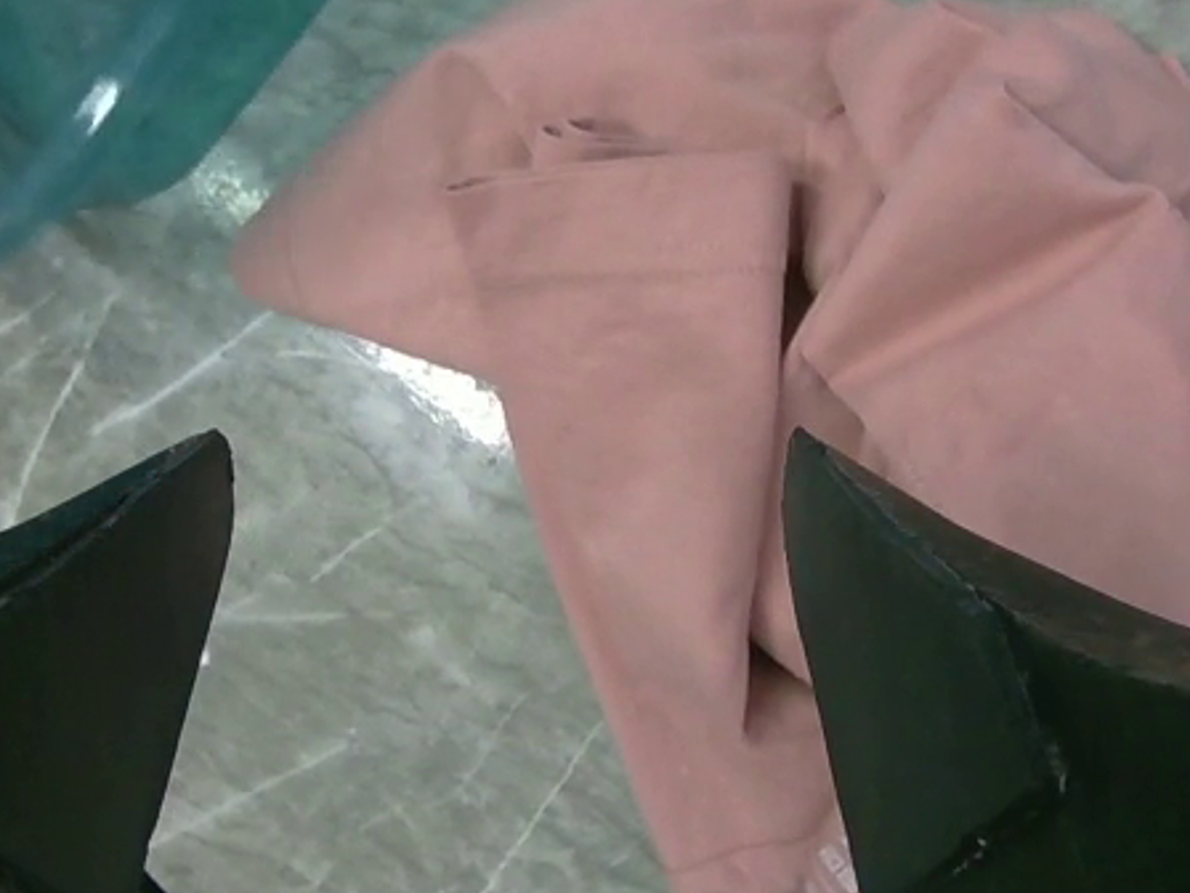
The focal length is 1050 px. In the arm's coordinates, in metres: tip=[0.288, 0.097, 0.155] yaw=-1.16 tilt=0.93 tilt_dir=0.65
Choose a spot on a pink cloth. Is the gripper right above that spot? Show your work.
Pink cloth: pixel (715, 203)
Spot straight below the gripper: (653, 419)
Offset right in the image ≈ 0.017 m
Offset up in the image ≈ 0.048 m
Image right, in the arm's axes = (cos(yaw), sin(yaw)) = (cos(-1.16), sin(-1.16)) = (0.399, -0.917)
Image up, in the arm's axes = (-sin(yaw), cos(yaw)) = (0.917, 0.399)
Move = offset right × image right + offset up × image up = 0.017 × (0.399, -0.917) + 0.048 × (0.917, 0.399) = (0.051, 0.004) m
New position = tip + move = (0.288, 0.097) + (0.051, 0.004) = (0.339, 0.101) m
Distance to move = √(0.051² + 0.004²) = 0.051 m
Lined up (within 0.02 m)? 0.051 ≥ 0.02, so no
